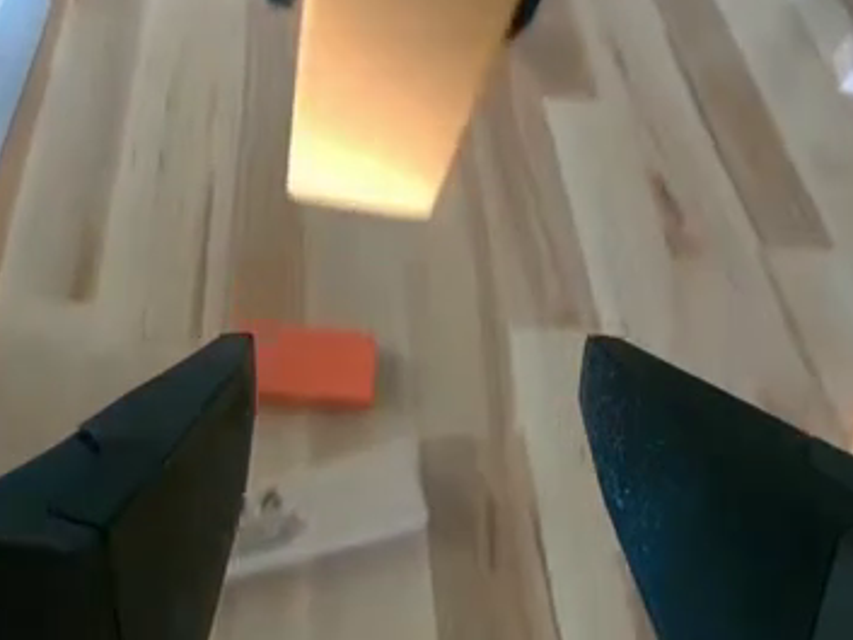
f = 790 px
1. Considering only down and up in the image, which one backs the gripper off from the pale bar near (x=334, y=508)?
up
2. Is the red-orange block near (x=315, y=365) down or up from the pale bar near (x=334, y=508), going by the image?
up
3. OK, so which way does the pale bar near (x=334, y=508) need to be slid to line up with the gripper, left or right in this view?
right
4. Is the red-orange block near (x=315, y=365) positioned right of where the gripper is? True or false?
False
